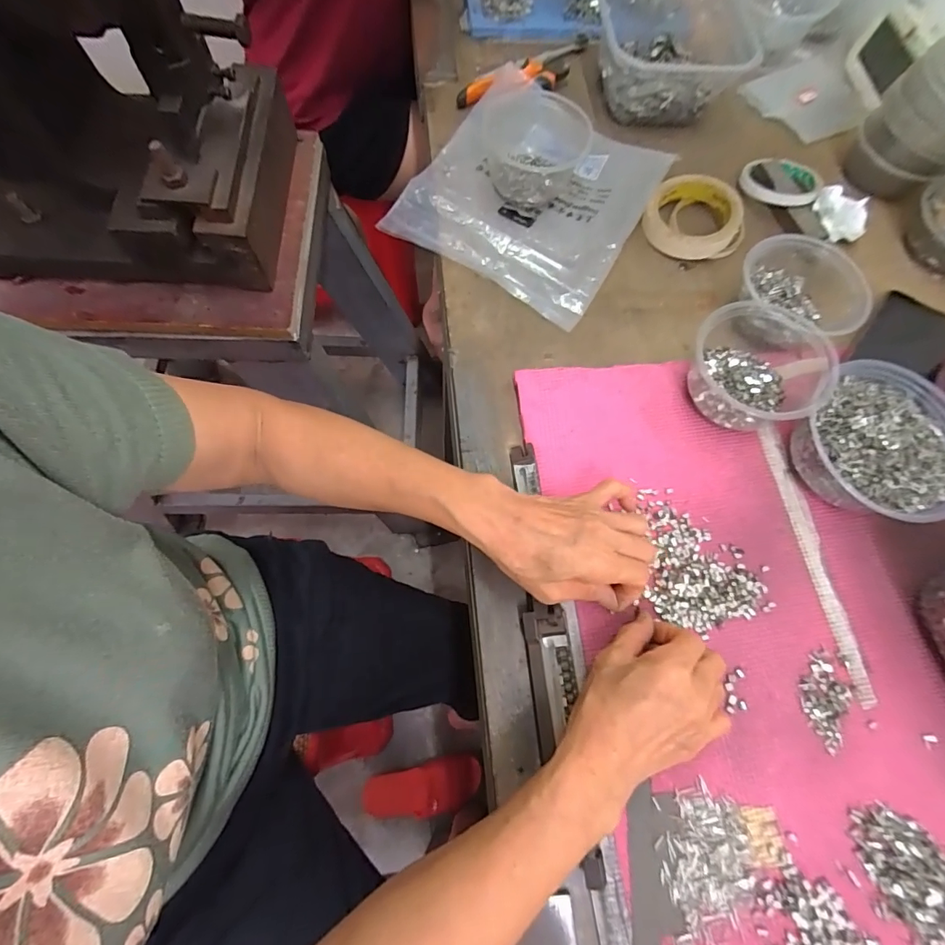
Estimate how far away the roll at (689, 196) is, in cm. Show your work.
Opposite edges: (641, 218), (743, 218)
Physical span: about 11.3 cm
Span in the image = 743 - 641 = 102 px
Focal length: about 460 px
Depth = focal length * physical span / span in the image = 460 * 11.3 / 102 = 51.0 cm
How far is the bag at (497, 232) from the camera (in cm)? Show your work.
Opposite edges: (414, 177), (604, 282)
Physical span: about 23.7 cm
Span in the image = sqrt((604 - 414)^2 + (282 - 177)^2) = 217 px
Depth = focal length * physical span / span in the image = 460 * 23.7 / 217 = 50.2 cm
